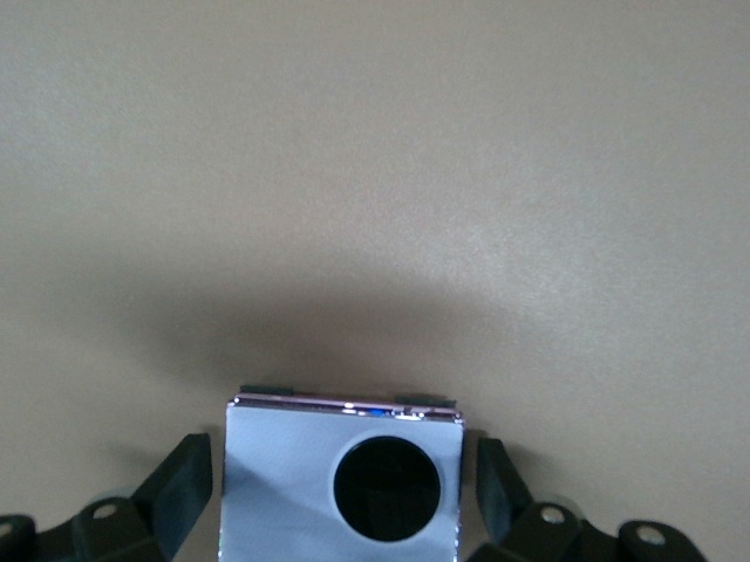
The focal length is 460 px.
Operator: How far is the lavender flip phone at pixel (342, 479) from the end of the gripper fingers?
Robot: 1.1 in
